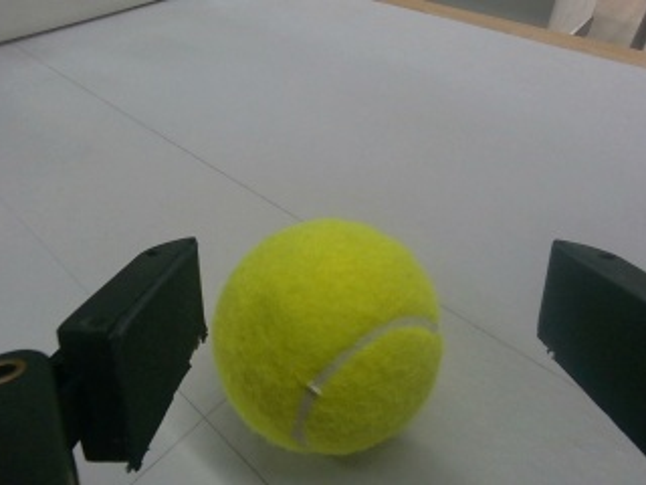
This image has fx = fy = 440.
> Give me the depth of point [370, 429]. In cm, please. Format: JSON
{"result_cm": 11.3}
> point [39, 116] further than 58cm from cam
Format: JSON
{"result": false}
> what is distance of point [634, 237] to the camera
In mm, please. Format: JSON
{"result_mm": 204}
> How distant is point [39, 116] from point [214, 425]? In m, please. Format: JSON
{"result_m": 0.261}
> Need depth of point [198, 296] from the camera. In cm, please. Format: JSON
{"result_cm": 9.9}
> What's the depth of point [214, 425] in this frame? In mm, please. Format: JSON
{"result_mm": 146}
